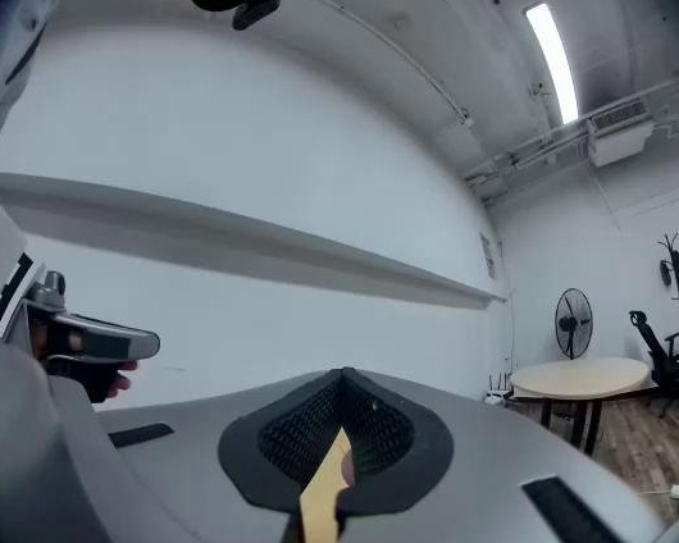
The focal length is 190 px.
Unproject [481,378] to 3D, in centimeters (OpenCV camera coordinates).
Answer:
(150.5, 112.6, 162.9)

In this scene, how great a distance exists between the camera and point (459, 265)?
4.446ft

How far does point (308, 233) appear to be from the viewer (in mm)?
669

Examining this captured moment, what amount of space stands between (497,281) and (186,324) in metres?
2.887

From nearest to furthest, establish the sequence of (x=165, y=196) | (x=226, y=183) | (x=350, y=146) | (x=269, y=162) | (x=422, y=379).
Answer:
(x=165, y=196) → (x=226, y=183) → (x=269, y=162) → (x=350, y=146) → (x=422, y=379)

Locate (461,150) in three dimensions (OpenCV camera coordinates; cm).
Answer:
(144.5, -143.2, 185.9)

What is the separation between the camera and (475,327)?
1714mm

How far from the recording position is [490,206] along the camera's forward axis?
2.632m

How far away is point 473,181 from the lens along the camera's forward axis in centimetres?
226.2

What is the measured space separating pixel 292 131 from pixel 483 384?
2737 mm

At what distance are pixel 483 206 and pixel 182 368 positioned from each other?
145.39 inches

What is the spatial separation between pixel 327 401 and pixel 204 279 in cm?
65.6

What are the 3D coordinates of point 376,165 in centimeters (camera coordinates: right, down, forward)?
(21.3, -61.4, 103.7)

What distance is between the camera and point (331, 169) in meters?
0.811

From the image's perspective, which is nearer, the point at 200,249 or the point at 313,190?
the point at 200,249

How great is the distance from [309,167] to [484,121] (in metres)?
2.118

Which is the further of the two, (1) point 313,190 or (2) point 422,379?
(2) point 422,379

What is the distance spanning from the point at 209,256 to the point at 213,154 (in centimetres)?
35.1

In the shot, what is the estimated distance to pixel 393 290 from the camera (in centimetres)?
109.1

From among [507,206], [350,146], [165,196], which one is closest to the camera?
[165,196]

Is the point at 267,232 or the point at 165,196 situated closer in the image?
the point at 165,196

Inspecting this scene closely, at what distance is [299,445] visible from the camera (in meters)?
0.070

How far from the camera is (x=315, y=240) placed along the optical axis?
717 mm
